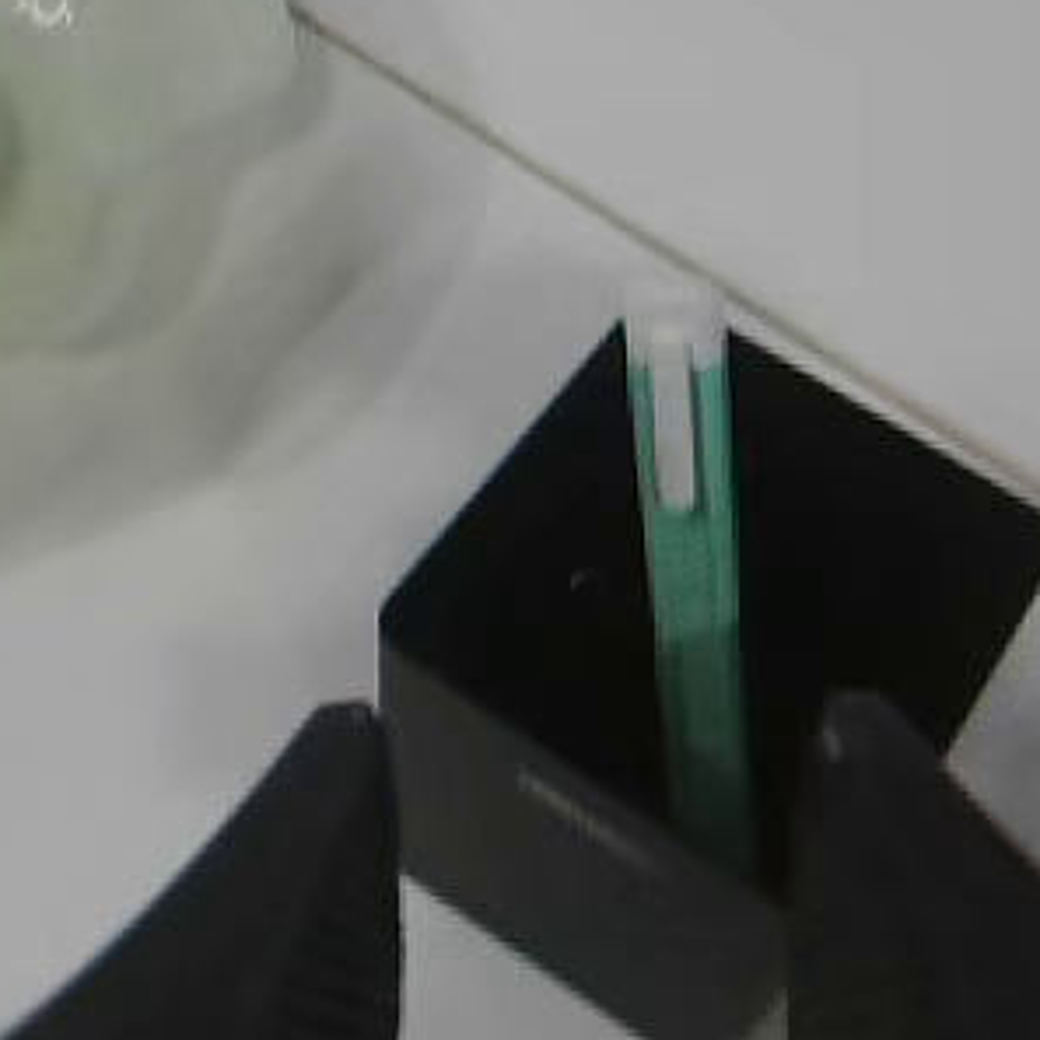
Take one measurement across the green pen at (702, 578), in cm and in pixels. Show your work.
Actual size ≈ 1.3 cm
Edges: (649, 582), (736, 577)
Apparent size = √((736 − 649)² + (582 − 577)²) = 87 px
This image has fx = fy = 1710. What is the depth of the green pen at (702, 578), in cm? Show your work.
Depth = focal length × actual size / apparent size = 1710 × 1.3 / 87 = 25.6 cm
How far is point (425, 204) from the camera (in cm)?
40.1
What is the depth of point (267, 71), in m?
0.350
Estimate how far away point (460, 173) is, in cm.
40.7
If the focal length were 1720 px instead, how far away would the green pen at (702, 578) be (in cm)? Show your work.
Depth = focal length × actual size / apparent size = 1720 × 1.3 / 87 = 25.7 cm
